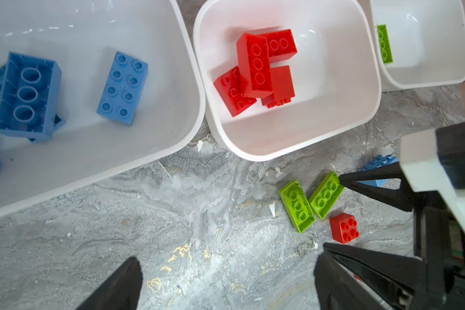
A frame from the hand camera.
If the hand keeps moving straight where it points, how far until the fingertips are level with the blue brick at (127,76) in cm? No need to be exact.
16 centimetres
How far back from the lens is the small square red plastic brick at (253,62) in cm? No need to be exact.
23 centimetres
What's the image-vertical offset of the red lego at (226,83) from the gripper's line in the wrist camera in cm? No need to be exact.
4 centimetres up
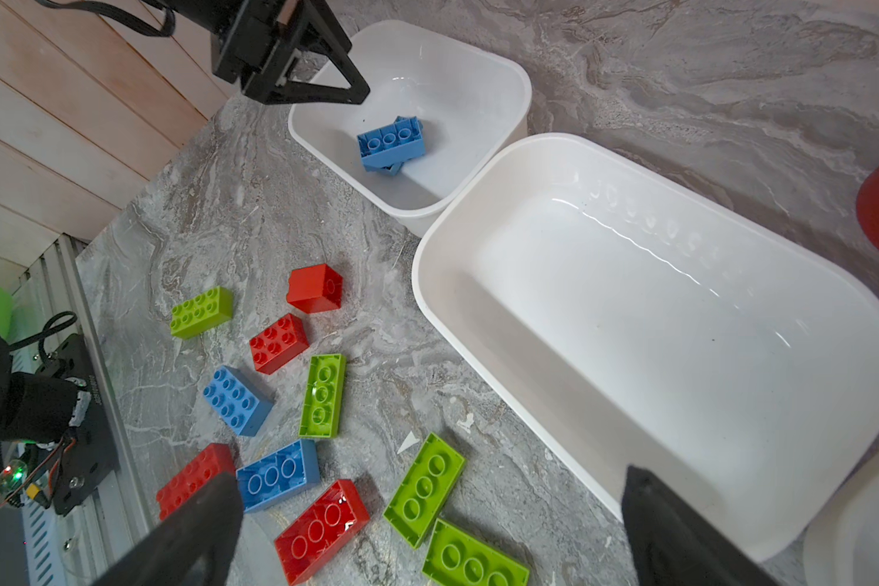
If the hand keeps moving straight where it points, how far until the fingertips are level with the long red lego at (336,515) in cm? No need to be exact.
12 centimetres
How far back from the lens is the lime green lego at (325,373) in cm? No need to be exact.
35 centimetres
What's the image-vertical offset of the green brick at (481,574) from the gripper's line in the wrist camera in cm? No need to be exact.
18 centimetres down
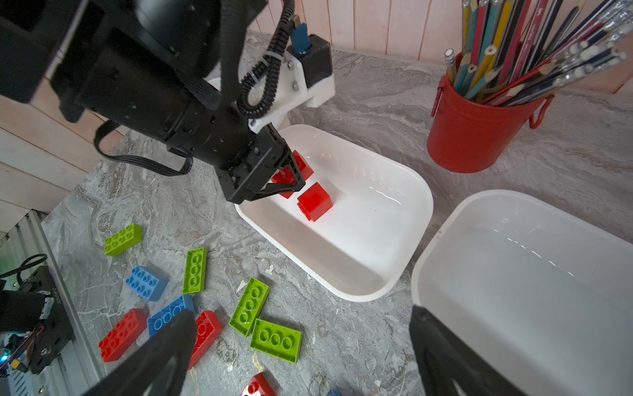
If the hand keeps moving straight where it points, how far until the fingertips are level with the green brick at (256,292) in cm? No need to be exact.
16 centimetres
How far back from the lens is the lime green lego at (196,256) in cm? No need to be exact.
37 centimetres
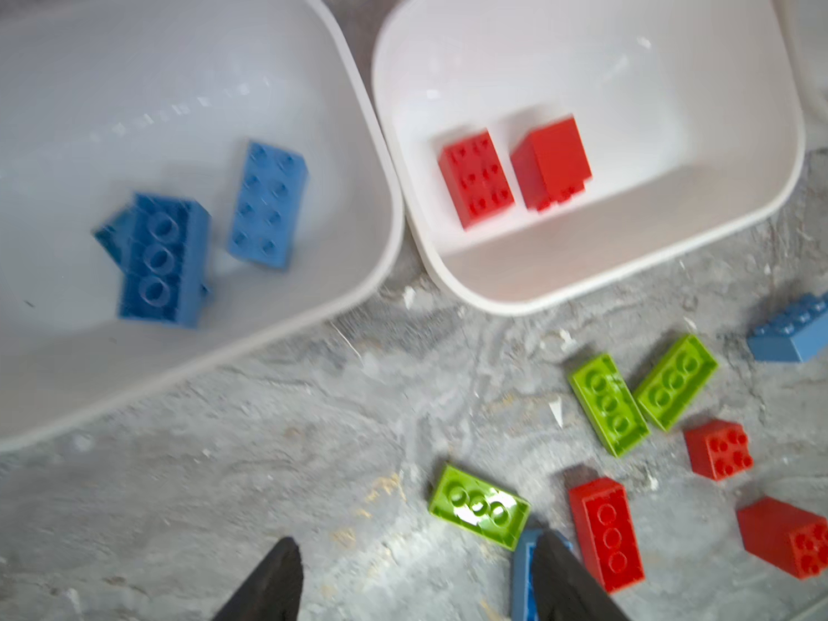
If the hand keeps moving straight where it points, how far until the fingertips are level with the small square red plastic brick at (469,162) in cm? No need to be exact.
19 centimetres
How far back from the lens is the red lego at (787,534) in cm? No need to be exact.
25 centimetres
